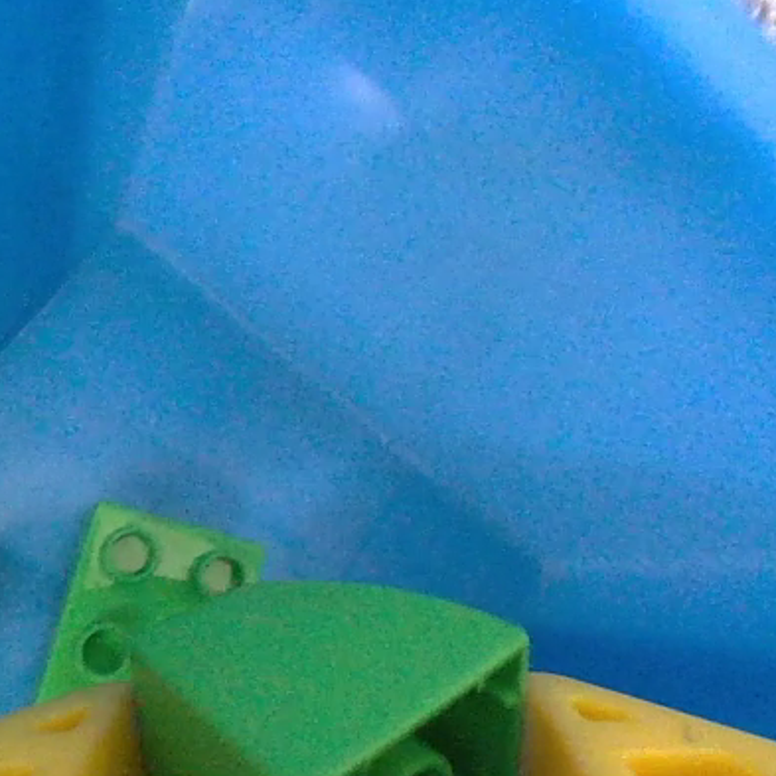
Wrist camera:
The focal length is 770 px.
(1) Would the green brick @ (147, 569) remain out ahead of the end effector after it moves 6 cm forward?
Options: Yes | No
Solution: No
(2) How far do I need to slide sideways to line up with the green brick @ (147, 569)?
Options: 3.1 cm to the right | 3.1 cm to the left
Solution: 3.1 cm to the left
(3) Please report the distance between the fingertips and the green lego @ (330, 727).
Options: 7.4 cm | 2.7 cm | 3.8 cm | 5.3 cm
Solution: 2.7 cm
